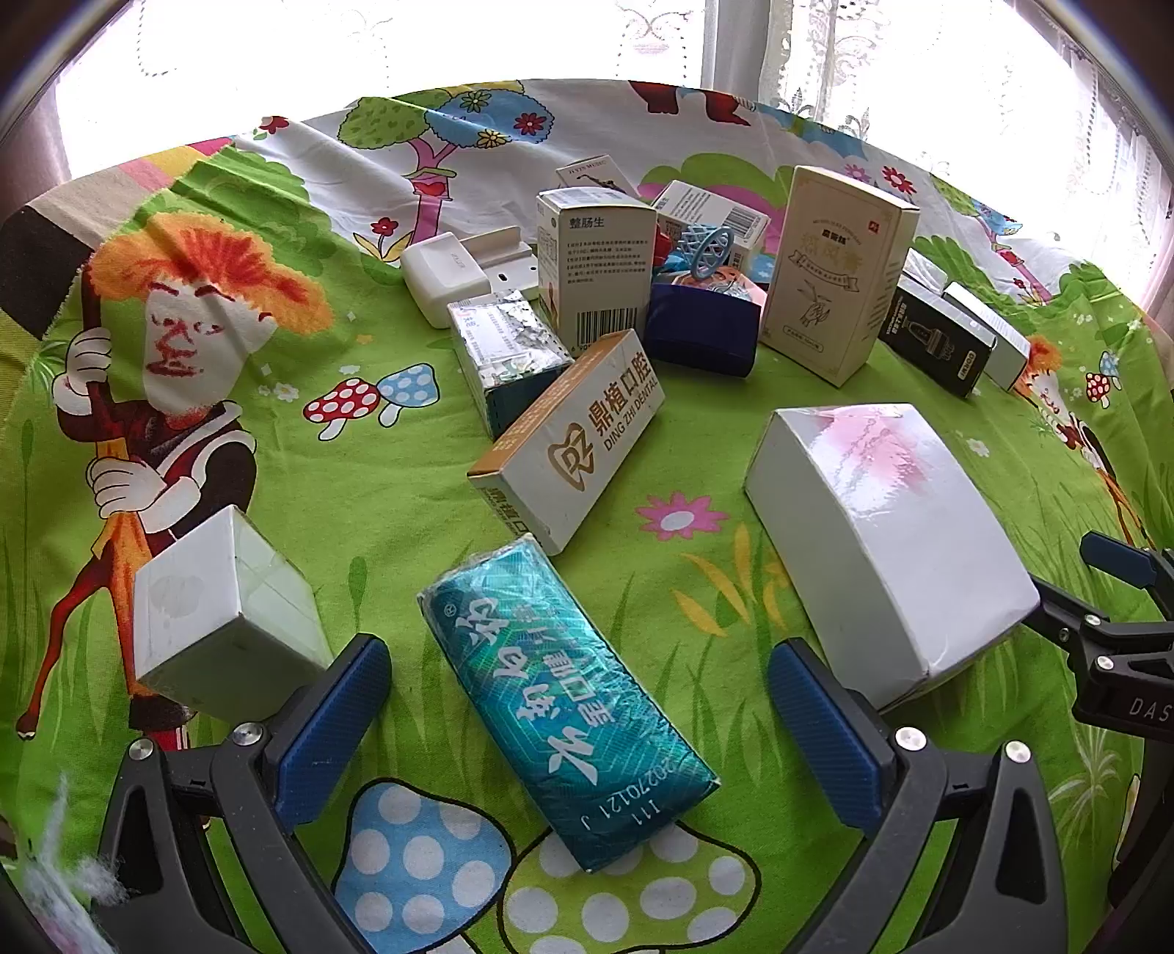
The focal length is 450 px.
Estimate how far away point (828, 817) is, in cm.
8.1
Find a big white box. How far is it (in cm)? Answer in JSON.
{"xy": [888, 543], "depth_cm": 9.2}
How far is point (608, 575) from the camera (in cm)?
12.7
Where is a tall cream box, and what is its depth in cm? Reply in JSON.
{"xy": [837, 271], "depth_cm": 15.4}
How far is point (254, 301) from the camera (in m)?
0.153
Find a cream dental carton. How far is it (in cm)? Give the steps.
Pixel: (579, 439)
Edge pixels: (538, 398), (615, 471)
Size in pixels = sqrt((615 - 538)^2 + (471 - 398)^2) = 106 px
Real size ≈ 3.2 cm
Depth = focal length * real size / size in pixels = 450 * 3.2 / 106 = 13.6 cm
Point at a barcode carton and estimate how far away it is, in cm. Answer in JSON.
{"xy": [594, 271], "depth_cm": 16.0}
